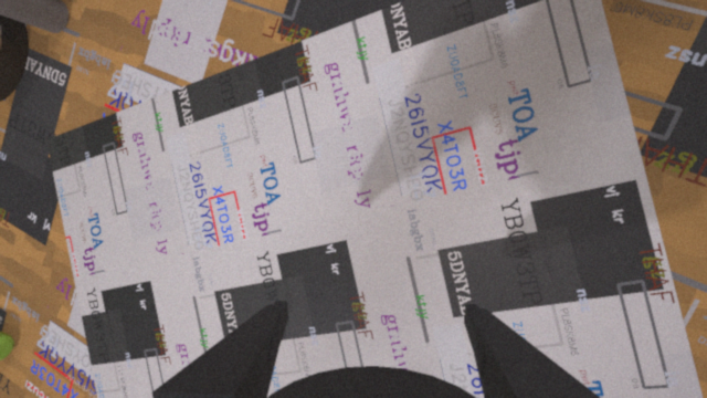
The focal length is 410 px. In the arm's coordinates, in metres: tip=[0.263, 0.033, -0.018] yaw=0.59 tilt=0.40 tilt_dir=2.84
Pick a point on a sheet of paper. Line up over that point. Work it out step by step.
Sheet of paper: at (381, 206)
Spot straight below the gripper: (393, 291)
Error right in the picture ≈ -0.005 m
Error up in the picture ≈ 0.039 m
Picture right, in the arm's axes = (cos(yaw), sin(yaw)) = (cos(0.59), sin(0.59)) = (0.831, 0.556)
Picture up, in the arm's axes = (-sin(yaw), cos(yaw)) = (-0.556, 0.831)
Move = error right × picture right + error up × picture up = -0.005 × (0.831, 0.556) + 0.039 × (-0.556, 0.831) = (-0.026, 0.030) m
Goal = tip + move = (0.263, 0.033) + (-0.026, 0.030) = (0.237, 0.063) m
Distance to move = √((-0.026)² + 0.030²) = 0.040 m
Lined up before moving (within 0.02 m)? 0.040 ≥ 0.02, so no
